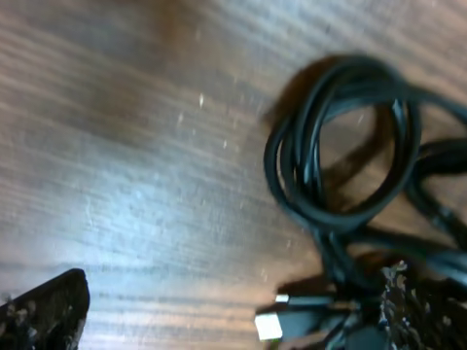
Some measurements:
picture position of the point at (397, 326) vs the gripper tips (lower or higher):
lower
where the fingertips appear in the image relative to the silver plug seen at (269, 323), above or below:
above
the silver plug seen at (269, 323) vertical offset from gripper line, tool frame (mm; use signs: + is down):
77
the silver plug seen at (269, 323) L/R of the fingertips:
right
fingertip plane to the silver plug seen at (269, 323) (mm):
49
